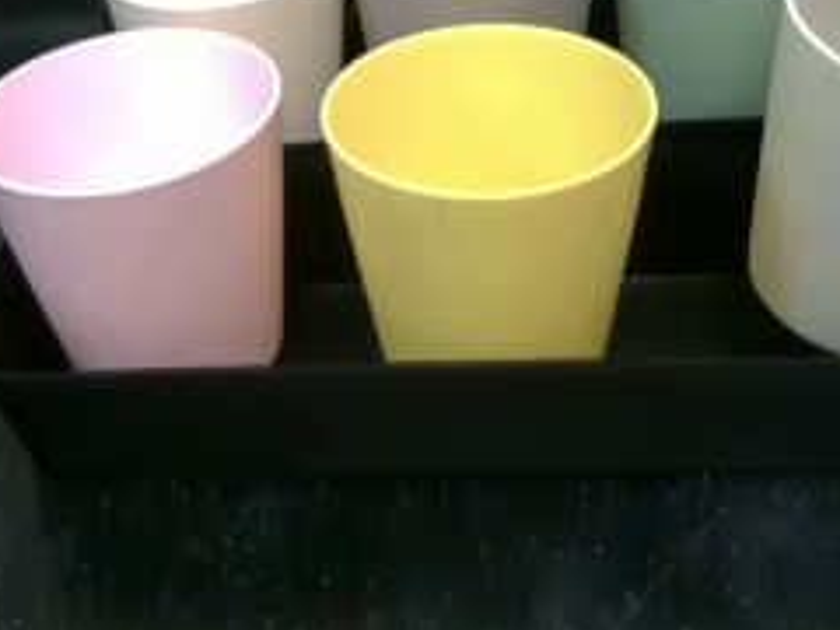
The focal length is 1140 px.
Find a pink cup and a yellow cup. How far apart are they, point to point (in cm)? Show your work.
Pink cup: pixel (120, 138), depth ≈ 31.2 cm
Yellow cup: pixel (491, 120), depth ≈ 30.7 cm
Difference in the image plane ≈ 10.1 cm
Depth difference = 31.2 - 30.7 = 0.5 cm
Distance = √(difference in the image plane² + depth difference²) = √(10.1² + 0.5²) = 10.1 cm
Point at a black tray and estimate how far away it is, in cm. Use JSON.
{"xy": [712, 397], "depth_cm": 26.8}
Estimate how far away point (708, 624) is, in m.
0.245
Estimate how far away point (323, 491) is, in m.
0.286
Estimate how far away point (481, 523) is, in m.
0.273
